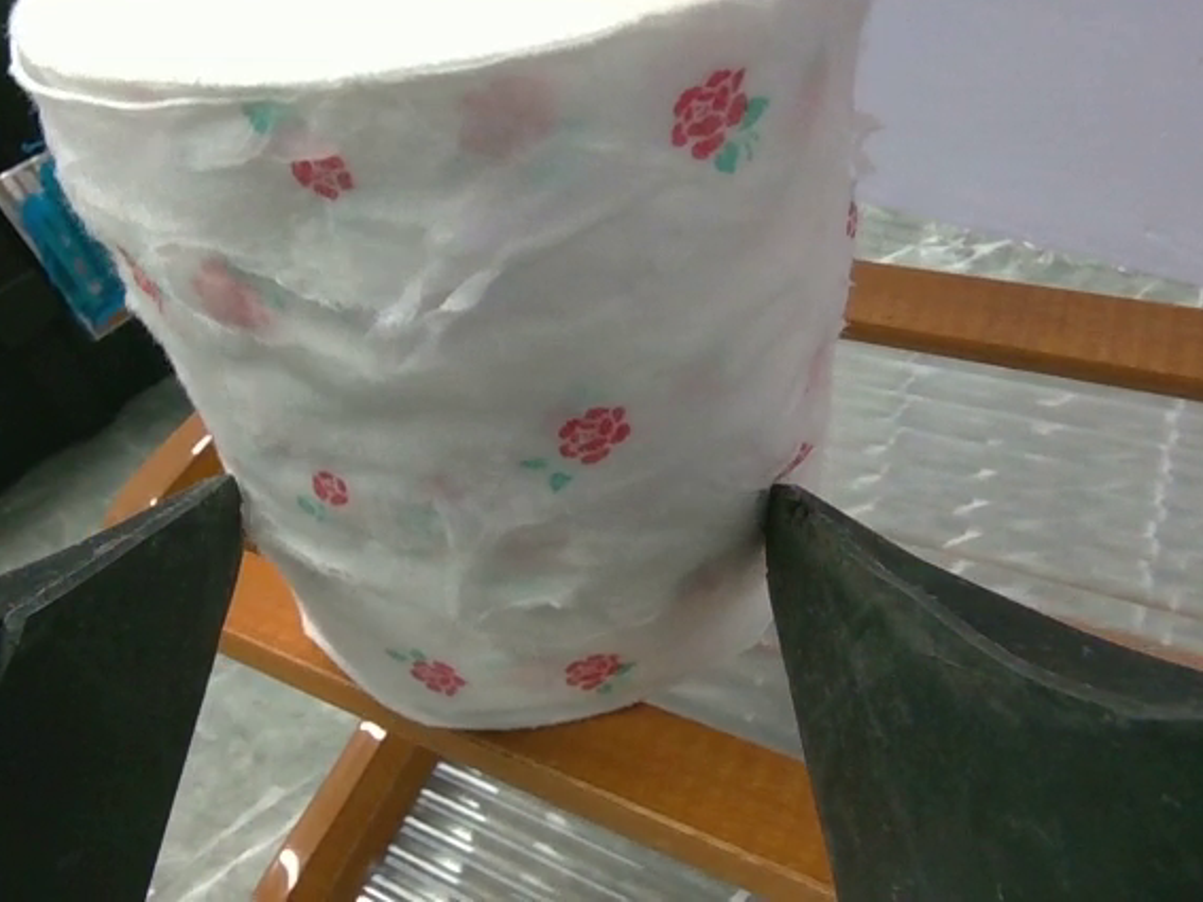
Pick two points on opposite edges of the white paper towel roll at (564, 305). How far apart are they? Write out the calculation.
Physical size ≈ 9.2 cm
Edges: (134, 305), (843, 305)
Apparent size = 843 - 134 = 709 px
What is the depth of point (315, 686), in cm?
17.4
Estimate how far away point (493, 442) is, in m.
0.109
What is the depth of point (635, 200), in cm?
9.2
